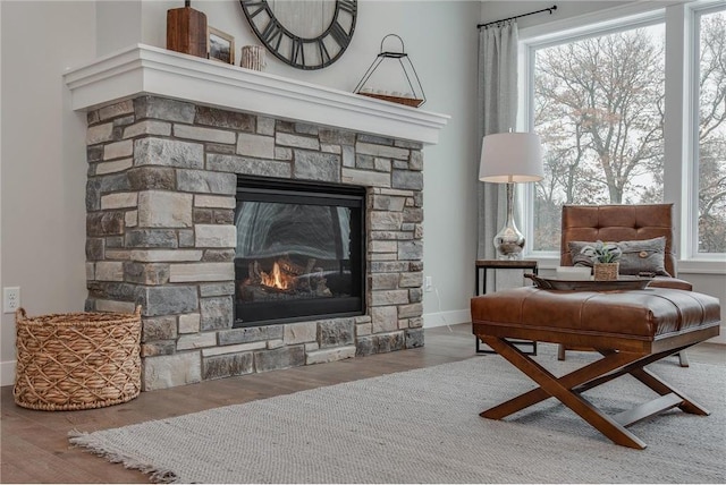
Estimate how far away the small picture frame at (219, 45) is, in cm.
344.1
